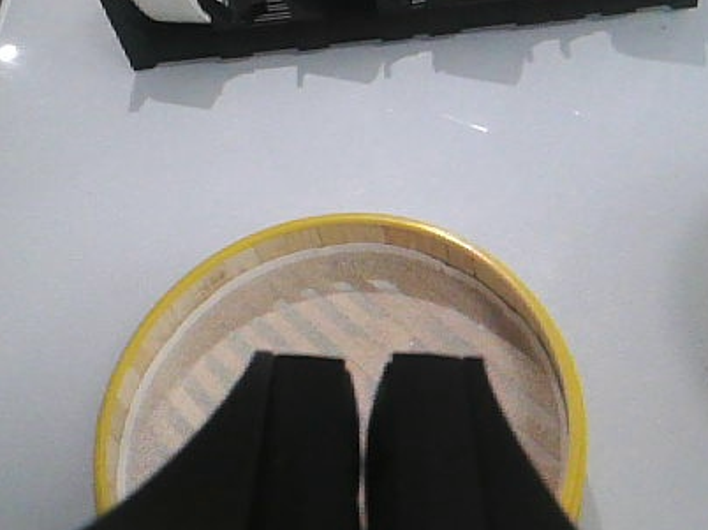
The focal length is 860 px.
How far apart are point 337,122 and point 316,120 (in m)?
0.015

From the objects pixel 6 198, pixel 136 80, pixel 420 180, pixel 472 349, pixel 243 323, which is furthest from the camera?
pixel 136 80

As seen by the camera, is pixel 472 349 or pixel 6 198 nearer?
pixel 472 349

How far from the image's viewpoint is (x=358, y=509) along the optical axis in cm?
8.6

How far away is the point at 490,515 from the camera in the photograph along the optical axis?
0.084m

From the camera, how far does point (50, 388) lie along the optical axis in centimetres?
49.2

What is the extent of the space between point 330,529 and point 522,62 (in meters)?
0.534

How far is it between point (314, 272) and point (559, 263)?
0.138m

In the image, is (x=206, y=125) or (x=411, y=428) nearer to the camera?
(x=411, y=428)

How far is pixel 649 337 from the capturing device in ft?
1.484

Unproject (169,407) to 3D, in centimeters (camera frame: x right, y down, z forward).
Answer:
(-9.3, 7.2, 44.4)

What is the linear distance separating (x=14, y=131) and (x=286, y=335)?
28.5 cm

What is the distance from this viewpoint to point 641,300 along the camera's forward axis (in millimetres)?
465

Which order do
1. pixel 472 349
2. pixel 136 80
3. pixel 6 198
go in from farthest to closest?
pixel 136 80
pixel 6 198
pixel 472 349

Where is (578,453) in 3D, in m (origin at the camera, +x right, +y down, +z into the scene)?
(0.093, 0.078, 0.363)

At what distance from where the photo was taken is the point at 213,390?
449 mm

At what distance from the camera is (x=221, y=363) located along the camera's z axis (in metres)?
0.456

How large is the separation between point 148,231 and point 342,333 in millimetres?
159

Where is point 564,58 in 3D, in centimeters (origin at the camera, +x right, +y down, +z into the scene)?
(14.2, -13.9, 57.4)

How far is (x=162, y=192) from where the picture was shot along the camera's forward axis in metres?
0.562

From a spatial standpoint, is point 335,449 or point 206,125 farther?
point 206,125

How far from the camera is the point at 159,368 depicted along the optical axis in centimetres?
44.4

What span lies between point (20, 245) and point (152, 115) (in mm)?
126
